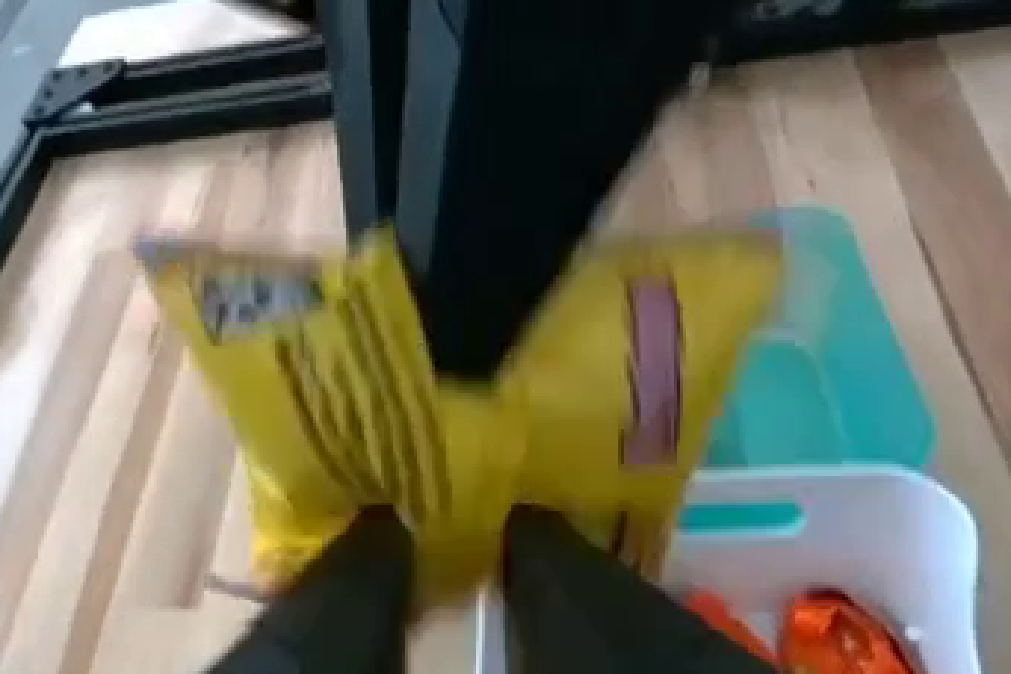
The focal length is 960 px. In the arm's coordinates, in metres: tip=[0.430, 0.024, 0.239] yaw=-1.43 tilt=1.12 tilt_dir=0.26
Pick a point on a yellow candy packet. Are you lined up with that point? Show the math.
Yellow candy packet: pixel (577, 436)
Spot straight below the gripper: (464, 556)
Error right in the image ≈ 0.014 m
Error up in the image ≈ 0.009 m
Image right, in the arm's axes = (cos(yaw), sin(yaw)) = (cos(-1.43), sin(-1.43)) = (0.140, -0.990)
Image up, in the arm's axes = (-sin(yaw), cos(yaw)) = (0.990, 0.140)
Move = error right × image right + error up × image up = 0.014 × (0.140, -0.990) + 0.009 × (0.990, 0.140) = (0.011, -0.013) m
New position = tip + move = (0.430, 0.024) + (0.011, -0.013) = (0.441, 0.011) m
Length of the move = √(0.011² + (-0.013)²) = 0.017 m
Lined up (within 0.02 m)? 0.017 < 0.02, so yes
